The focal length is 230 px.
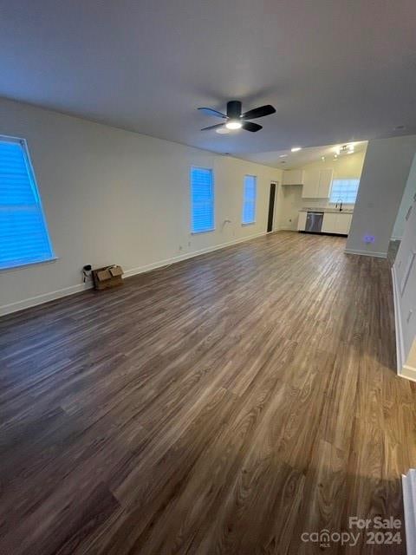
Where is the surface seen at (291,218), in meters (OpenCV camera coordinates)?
(3.48, -2.47, 9.41)

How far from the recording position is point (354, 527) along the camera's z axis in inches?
40.1

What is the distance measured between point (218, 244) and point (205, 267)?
1826 millimetres

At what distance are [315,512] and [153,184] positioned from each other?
4.54 m

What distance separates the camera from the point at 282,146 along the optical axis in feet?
16.3

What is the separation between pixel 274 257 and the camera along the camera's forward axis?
5.52 meters

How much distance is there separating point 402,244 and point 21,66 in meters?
5.74

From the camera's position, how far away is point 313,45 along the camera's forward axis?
1647mm

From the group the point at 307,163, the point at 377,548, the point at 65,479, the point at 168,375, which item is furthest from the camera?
the point at 307,163

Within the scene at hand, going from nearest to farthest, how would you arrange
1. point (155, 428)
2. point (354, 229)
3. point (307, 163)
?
1. point (155, 428)
2. point (354, 229)
3. point (307, 163)

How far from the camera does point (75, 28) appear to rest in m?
1.46

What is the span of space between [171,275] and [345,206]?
746cm

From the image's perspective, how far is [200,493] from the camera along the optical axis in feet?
3.72

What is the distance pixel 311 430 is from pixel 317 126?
407 centimetres

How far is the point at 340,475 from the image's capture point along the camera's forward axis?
1.20 m

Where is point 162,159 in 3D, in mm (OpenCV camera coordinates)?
(-868, -2257, 4312)

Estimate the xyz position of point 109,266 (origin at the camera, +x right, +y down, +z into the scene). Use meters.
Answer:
(-1.66, -0.18, 3.81)

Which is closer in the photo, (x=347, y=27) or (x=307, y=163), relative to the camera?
(x=347, y=27)

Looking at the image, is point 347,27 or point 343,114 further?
point 343,114

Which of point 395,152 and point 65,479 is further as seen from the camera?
point 395,152

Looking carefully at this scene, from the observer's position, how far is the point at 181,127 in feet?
11.6

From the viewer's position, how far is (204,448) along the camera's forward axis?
1.34 meters

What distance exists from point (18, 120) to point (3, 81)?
58 cm
